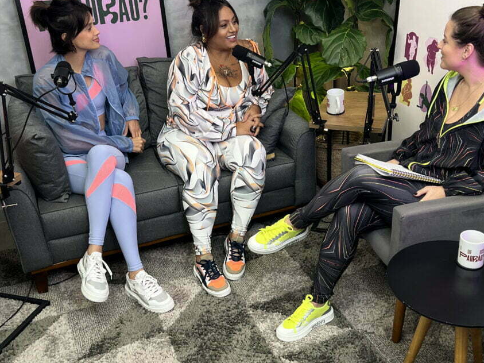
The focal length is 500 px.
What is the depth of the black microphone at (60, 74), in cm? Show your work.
Opposite edges: (68, 62), (56, 87)
True size parallel to the image plane ≈ 9.8 cm
Size in the image = √((68 - 56)² + (87 - 62)²) = 28 px
Distance from the camera = focal length × true size / size in the image = 500 × 9.8 / 28 = 175.0 cm
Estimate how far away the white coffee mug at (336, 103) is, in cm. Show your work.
Opposite edges: (335, 88), (335, 115)
True size parallel to the image plane ≈ 13.8 cm
Size in the image = 115 - 88 = 27 px
Distance from the camera = focal length × true size / size in the image = 500 × 13.8 / 27 = 255.6 cm
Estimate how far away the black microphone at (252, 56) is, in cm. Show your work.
Opposite edges: (232, 48), (270, 67)
True size parallel to the image plane ≈ 17.7 cm
Size in the image = √((270 - 232)² + (67 - 48)²) = 42 px
Distance from the camera = focal length × true size / size in the image = 500 × 17.7 / 42 = 210.7 cm
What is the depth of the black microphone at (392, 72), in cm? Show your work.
Opposite edges: (365, 82), (419, 64)
True size parallel to the image plane ≈ 21.6 cm
Size in the image = √((419 - 365)² + (82 - 64)²) = 57 px
Distance from the camera = focal length × true size / size in the image = 500 × 21.6 / 57 = 189.5 cm
